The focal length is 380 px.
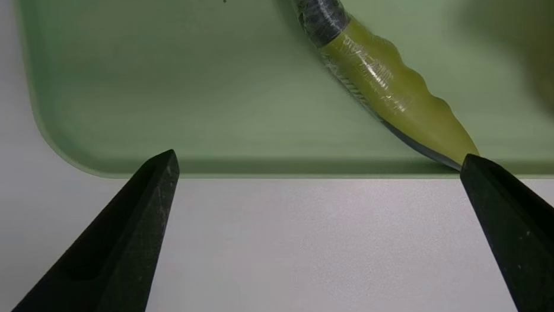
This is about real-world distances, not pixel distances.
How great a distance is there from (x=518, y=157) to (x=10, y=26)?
28.4 cm

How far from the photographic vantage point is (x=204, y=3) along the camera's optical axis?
18.7 cm

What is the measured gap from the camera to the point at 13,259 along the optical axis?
8.57 inches

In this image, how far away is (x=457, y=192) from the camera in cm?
23.6

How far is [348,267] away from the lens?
0.24 metres

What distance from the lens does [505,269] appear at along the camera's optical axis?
0.10 meters

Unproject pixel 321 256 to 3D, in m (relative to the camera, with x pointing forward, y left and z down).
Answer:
(0.240, -0.029, 0.064)

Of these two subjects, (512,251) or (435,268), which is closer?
(512,251)

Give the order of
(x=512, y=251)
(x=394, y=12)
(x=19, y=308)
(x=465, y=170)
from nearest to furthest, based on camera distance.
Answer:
(x=19, y=308) → (x=512, y=251) → (x=465, y=170) → (x=394, y=12)

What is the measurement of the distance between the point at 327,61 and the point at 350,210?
0.10 m

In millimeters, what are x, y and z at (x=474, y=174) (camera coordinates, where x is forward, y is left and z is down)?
(111, -59, 5)

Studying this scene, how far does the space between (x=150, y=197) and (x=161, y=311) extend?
0.565 feet

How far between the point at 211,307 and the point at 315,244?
0.259 ft

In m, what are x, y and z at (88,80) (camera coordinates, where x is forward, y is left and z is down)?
(0.192, 0.092, -0.037)

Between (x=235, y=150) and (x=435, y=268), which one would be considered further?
(x=435, y=268)

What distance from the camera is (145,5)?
0.18 m

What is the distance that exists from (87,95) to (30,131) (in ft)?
0.12

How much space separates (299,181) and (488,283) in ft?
0.53

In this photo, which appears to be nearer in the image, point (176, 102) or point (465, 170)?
point (465, 170)

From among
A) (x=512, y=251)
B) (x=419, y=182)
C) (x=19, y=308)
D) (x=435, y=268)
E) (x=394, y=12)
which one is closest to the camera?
(x=19, y=308)

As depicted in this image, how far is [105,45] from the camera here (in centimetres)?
18.8

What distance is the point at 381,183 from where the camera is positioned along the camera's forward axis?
0.23 m

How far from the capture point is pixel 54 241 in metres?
0.22
